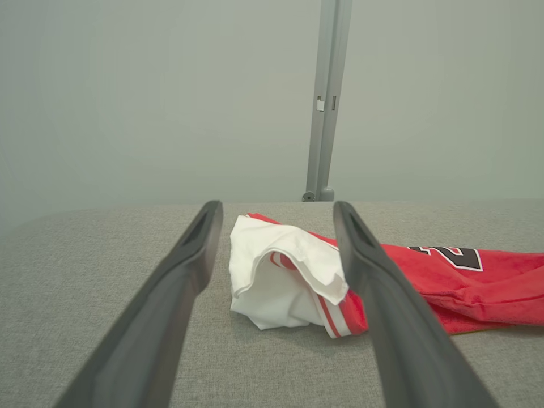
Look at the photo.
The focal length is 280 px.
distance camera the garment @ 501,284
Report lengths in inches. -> 10.4 in
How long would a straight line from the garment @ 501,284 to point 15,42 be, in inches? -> 36.7 in
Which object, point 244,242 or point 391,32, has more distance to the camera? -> point 391,32
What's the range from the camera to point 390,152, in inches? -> 30.9 in
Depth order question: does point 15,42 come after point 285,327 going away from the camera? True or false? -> true
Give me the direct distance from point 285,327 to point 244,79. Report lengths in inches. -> 22.4 in
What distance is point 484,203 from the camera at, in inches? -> 19.8 in
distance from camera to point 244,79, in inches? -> 25.3 in
